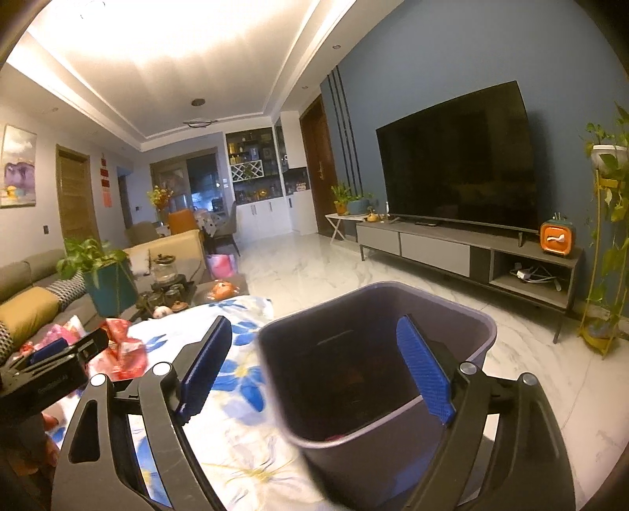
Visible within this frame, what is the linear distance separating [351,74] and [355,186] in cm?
145.5

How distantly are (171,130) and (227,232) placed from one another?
2.649 metres

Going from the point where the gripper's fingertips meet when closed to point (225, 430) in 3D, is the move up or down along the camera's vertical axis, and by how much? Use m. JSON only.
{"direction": "down", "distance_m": 0.125}

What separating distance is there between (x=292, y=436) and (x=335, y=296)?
1665 millimetres

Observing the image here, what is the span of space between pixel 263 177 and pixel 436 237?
13.794 feet

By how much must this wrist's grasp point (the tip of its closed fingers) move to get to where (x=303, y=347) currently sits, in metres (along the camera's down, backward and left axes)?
(0.100, -0.223, 0.017)

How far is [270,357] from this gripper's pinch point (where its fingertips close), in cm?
21.5

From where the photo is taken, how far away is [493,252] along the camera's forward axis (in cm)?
100.8

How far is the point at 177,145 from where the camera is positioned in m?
4.160

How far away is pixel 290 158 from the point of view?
171.80 inches

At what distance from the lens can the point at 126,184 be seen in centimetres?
388.0

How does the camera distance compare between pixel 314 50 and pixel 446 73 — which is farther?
pixel 314 50

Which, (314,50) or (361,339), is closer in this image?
(361,339)

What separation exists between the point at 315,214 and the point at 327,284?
284.3cm

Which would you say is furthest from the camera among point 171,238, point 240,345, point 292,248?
point 292,248

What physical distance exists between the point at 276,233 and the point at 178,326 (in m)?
4.792

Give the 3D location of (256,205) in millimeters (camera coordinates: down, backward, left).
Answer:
(-1089, -4865, 1199)

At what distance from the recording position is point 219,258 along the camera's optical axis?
2.159 m

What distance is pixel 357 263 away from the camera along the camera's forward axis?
2.408 meters

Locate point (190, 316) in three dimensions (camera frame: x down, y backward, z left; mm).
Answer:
(110, -408, 234)

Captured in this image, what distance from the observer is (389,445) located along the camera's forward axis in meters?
0.146

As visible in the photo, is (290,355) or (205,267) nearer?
(290,355)

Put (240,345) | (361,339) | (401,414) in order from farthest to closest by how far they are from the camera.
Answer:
(361,339)
(240,345)
(401,414)

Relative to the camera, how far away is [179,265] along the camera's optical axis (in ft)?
5.959

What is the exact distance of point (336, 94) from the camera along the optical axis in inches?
106.62

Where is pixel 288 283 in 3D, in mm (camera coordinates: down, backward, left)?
(240, -2230, 233)

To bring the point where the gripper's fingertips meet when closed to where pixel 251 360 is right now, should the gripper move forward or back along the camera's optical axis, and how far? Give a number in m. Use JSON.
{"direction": "forward", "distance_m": 0.166}
